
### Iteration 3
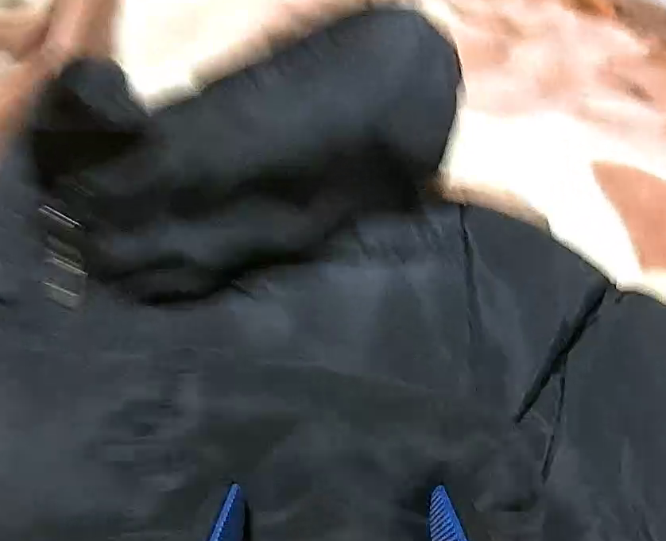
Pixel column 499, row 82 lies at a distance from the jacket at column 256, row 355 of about 36 centimeters.
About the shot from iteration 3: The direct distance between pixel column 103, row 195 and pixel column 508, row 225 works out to 17 centimeters.
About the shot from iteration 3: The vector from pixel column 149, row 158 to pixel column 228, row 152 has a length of 4 centimeters.

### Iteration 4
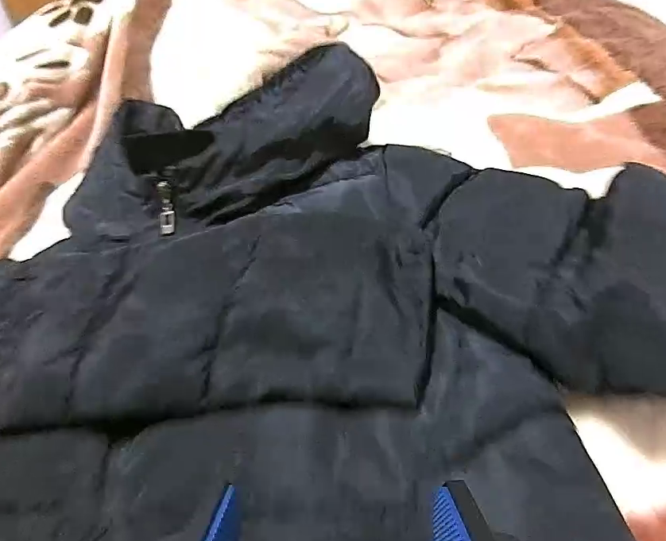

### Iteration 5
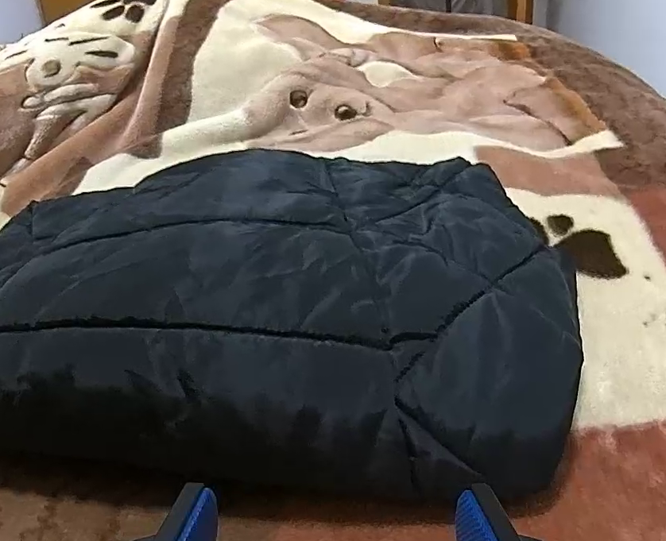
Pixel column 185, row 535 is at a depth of 8 centimeters.
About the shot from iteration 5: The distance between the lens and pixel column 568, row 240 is 41 centimeters.
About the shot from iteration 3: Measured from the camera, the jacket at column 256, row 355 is 16 centimeters away.

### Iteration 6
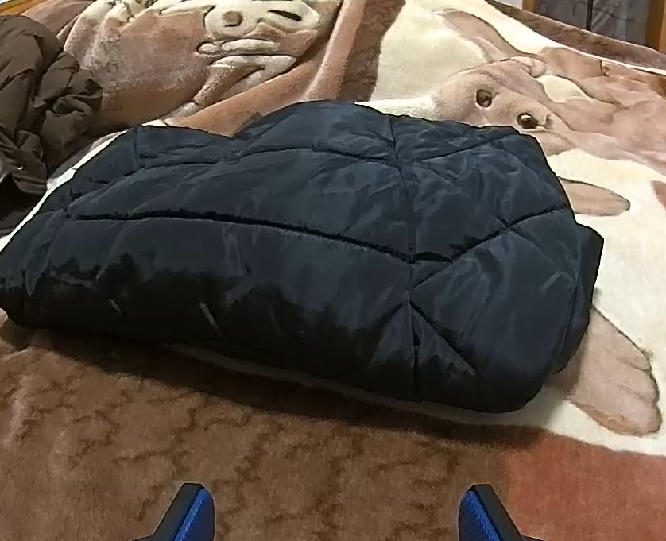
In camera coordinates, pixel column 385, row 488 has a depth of 26 centimeters.
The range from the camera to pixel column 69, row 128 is 69 centimeters.
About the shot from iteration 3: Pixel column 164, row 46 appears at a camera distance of 42 centimeters.
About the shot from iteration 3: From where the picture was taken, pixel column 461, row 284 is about 17 centimeters away.
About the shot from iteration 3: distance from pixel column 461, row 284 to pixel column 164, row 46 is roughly 40 centimeters
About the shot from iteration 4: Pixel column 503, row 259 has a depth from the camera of 26 centimeters.
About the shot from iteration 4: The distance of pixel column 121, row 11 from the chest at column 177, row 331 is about 64 centimeters.
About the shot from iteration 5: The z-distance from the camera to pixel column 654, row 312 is 32 centimeters.
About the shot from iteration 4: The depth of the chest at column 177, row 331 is 26 centimeters.
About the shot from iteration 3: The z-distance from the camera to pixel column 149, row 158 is 19 centimeters.
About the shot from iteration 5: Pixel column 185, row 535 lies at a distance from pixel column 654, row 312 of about 37 centimeters.
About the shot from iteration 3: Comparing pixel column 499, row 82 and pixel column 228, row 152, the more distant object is pixel column 499, row 82.
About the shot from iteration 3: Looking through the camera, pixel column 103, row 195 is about 19 centimeters away.
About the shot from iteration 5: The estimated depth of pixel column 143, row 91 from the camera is 73 centimeters.
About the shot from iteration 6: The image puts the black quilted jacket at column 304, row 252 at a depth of 30 centimeters.
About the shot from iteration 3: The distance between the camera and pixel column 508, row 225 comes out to 19 centimeters.
